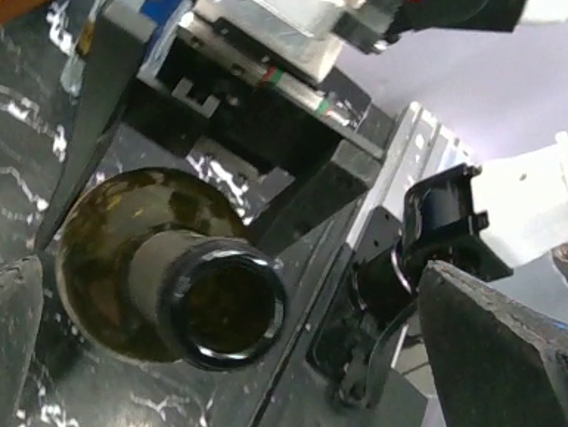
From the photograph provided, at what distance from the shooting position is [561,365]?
0.089 m

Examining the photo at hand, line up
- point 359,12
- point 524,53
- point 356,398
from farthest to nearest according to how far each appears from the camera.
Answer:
point 524,53 > point 356,398 > point 359,12

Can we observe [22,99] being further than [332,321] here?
No

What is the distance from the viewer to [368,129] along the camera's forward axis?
72.2cm

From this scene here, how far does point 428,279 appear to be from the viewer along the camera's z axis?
5.84 inches

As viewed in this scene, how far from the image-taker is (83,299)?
223mm

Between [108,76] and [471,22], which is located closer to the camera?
[108,76]

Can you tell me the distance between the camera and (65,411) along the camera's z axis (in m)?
0.382

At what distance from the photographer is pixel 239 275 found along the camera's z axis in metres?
0.135

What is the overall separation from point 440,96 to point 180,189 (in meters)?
0.583

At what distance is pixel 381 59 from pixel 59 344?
0.499 metres

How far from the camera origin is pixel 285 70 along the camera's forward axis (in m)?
0.257

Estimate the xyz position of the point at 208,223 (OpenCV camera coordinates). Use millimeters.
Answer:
(-27, 4, 228)

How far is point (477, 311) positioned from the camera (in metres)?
0.117

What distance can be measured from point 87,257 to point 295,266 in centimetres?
34.3

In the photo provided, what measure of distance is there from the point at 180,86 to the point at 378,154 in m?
0.095

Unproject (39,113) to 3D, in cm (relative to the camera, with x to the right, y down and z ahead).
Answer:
(-18.8, -7.7, 47.4)

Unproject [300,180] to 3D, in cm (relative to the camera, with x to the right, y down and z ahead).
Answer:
(0.6, -1.4, 27.5)

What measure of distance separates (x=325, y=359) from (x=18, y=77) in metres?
0.326

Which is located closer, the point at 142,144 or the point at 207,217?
the point at 207,217

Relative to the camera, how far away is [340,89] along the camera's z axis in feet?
2.366

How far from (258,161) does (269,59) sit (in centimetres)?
7.9

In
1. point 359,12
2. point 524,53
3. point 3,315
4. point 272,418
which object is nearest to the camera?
point 3,315
